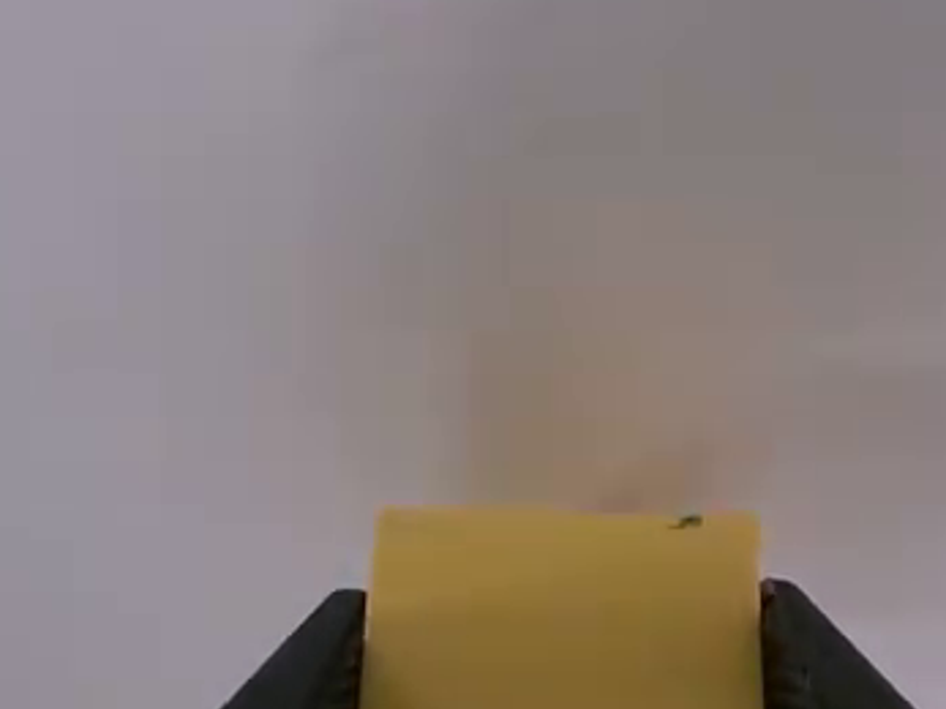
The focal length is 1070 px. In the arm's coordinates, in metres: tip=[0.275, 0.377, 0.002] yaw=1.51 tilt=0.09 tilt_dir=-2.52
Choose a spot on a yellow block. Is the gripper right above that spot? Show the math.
Yellow block: pixel (565, 644)
Spot straight below the gripper: (564, 647)
Offset right in the image: about 0.000 m
Offset up in the image: about 0.006 m
Image right, in the arm's axes = (cos(yaw), sin(yaw)) = (cos(1.51), sin(1.51)) = (0.061, 0.998)
Image up, in the arm's axes = (-sin(yaw), cos(yaw)) = (-0.998, 0.061)
Move = offset right * image right + offset up * image up = 0.000 * (0.061, 0.998) + 0.006 * (-0.998, 0.061) = (-0.006, 0.000) m
Target = tip + move = (0.275, 0.377) + (-0.006, 0.000) = (0.269, 0.377) m
Distance to move = sqrt((-0.006)^2 + 0.000^2) = 0.006 m
Lined up (within 0.02 m)? 0.006 < 0.02, so yes
